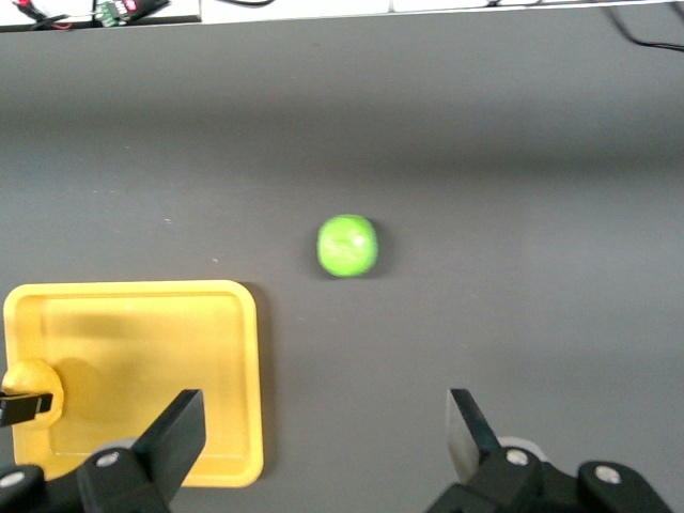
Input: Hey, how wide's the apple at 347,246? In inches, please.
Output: The apple at 347,246 is approximately 2.7 in in width.
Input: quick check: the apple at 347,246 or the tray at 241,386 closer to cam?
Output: Of the apple at 347,246 and the tray at 241,386, the camera is closer to the apple.
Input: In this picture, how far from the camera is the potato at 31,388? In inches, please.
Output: The camera is separated from the potato at 31,388 by 19.8 in.
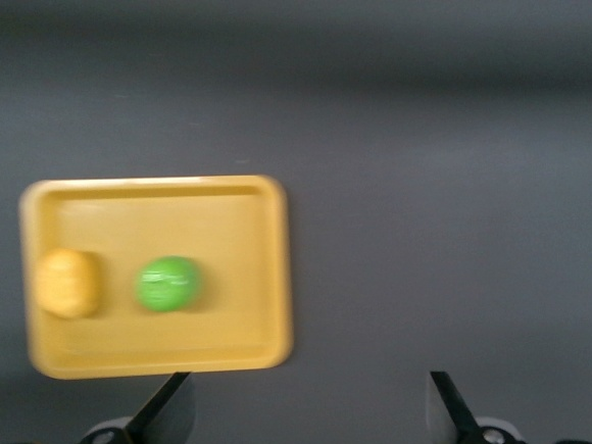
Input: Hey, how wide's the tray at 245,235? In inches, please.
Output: The tray at 245,235 is approximately 14.3 in in width.
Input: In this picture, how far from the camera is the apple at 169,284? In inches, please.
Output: The camera is separated from the apple at 169,284 by 20.1 in.
